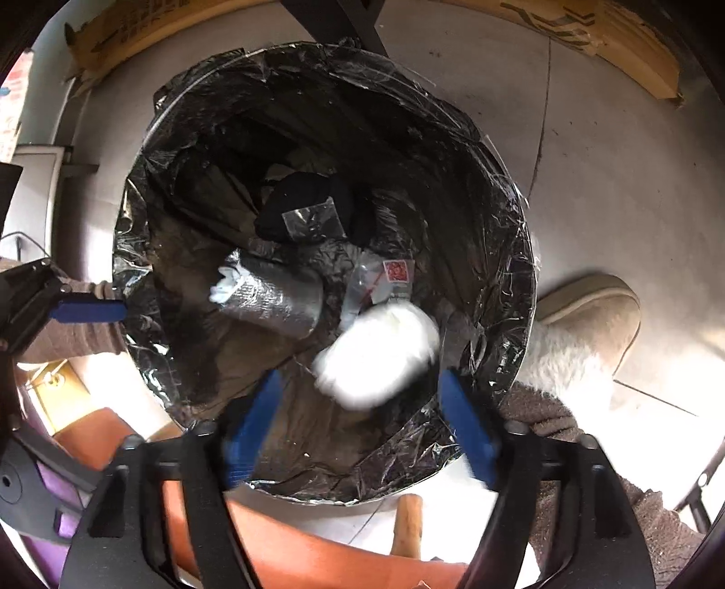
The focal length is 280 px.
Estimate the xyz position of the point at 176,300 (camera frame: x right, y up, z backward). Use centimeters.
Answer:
(-13.8, 0.2, -18.2)

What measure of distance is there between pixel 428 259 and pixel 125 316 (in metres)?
0.228

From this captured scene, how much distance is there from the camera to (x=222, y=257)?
227mm

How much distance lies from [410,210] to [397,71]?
134mm

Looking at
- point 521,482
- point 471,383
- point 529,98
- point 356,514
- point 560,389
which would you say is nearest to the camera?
point 521,482

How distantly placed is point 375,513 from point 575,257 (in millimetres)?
458

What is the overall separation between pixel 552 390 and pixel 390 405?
12.6cm

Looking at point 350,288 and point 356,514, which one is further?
point 356,514

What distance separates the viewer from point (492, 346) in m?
0.101

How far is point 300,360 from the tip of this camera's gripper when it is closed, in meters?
0.132

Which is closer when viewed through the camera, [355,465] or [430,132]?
[430,132]

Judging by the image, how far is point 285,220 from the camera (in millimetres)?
219

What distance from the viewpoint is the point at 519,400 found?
175 millimetres

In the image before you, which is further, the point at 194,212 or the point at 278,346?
the point at 278,346

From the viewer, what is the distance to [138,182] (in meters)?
0.119

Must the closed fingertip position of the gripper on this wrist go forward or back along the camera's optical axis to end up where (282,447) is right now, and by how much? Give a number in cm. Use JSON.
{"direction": "forward", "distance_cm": 3.8}

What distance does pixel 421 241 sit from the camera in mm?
212

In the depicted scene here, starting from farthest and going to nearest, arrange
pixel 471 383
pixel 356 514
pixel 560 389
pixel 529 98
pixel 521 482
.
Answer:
pixel 356 514, pixel 529 98, pixel 560 389, pixel 471 383, pixel 521 482

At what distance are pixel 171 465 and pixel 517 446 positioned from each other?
10.3 centimetres

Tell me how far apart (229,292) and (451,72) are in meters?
0.311

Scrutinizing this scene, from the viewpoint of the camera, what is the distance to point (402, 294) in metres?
0.223

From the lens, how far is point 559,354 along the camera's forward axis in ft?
0.570

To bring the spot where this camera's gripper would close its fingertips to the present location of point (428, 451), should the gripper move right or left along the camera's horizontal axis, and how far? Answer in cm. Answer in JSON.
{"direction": "right", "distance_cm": 3.3}

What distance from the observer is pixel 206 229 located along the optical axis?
204 mm

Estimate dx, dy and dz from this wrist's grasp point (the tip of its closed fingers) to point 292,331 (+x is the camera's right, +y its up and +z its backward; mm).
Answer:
(-55, 12, -104)

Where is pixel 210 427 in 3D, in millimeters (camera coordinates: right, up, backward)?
(-47, -41, -75)

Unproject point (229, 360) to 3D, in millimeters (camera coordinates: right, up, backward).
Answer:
(-104, -47, -208)
